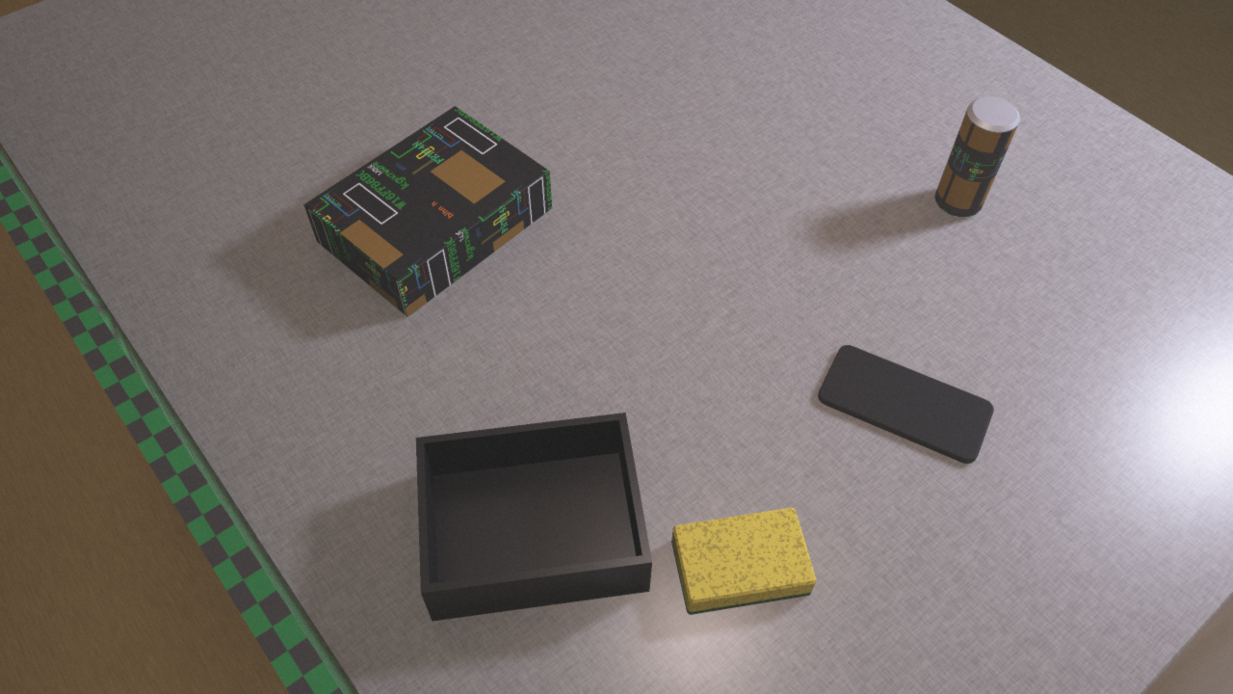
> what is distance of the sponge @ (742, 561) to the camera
The sponge @ (742, 561) sits about 84.1 centimetres away.
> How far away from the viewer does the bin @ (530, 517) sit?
I'd estimate 89.2 centimetres.
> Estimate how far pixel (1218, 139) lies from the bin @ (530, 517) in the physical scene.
They're about 219.0 centimetres apart.
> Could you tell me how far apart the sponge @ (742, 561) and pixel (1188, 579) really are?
About 39.2 centimetres, straight-line.
